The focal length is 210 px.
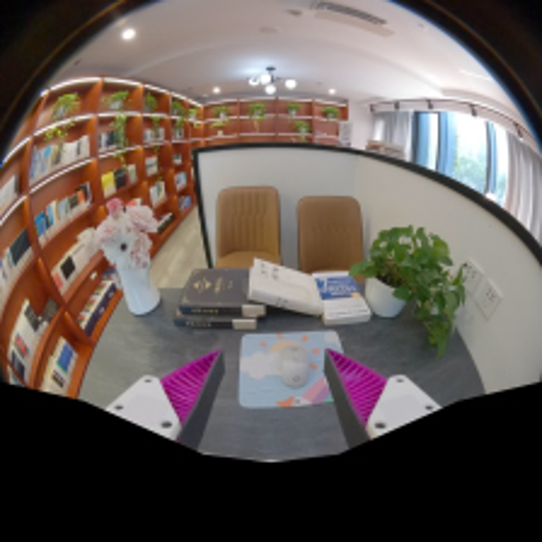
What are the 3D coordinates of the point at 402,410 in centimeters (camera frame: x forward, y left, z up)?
(6.3, -5.8, -6.1)

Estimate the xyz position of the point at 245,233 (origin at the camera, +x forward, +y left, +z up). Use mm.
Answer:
(1390, 173, 245)

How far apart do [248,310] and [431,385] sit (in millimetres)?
547

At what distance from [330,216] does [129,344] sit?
1.115 meters

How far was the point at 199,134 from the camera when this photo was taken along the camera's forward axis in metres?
3.538

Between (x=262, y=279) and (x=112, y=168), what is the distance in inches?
82.82

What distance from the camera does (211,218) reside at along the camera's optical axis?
4.899 ft

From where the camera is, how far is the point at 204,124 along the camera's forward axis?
352.8 cm

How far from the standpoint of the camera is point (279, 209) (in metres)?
1.335

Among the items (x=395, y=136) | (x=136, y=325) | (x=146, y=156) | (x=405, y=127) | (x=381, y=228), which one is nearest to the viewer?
(x=136, y=325)

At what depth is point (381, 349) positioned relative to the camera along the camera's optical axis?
1.568ft

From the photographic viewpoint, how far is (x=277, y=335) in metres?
0.536

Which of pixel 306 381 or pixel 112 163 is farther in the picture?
pixel 112 163

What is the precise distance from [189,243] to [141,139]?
61.14 inches

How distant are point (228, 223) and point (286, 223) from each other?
431 mm

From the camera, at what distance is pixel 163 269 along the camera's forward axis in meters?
2.163

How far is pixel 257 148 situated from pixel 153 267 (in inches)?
69.76

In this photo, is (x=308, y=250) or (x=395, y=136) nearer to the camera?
(x=308, y=250)

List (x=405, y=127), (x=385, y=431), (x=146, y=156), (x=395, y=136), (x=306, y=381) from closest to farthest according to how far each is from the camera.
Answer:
(x=385, y=431) < (x=306, y=381) < (x=146, y=156) < (x=405, y=127) < (x=395, y=136)

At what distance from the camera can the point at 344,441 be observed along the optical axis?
29.3 cm

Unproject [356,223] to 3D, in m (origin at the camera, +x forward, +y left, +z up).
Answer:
(1.168, -0.507, 0.276)

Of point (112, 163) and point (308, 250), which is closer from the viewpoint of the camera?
point (308, 250)

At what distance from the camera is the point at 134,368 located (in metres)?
0.419
